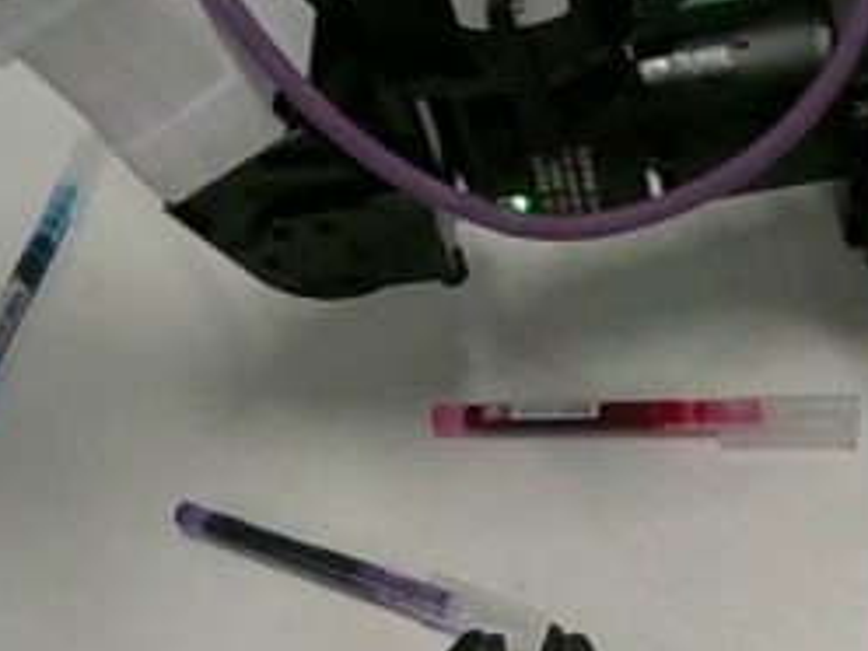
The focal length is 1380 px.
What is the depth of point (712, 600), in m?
0.409
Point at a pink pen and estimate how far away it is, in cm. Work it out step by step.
Location: (771, 421)
Edges: (435, 423), (859, 423)
Size in the image = 859 − 435 = 424 px
True size ≈ 14.1 cm
Depth = focal length × true size / size in the image = 1380 × 14.1 / 424 = 45.9 cm
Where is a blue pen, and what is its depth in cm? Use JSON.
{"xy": [71, 211], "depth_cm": 57.4}
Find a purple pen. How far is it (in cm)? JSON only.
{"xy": [435, 600], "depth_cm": 42.8}
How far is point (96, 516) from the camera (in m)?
0.487
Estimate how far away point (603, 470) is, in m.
0.442
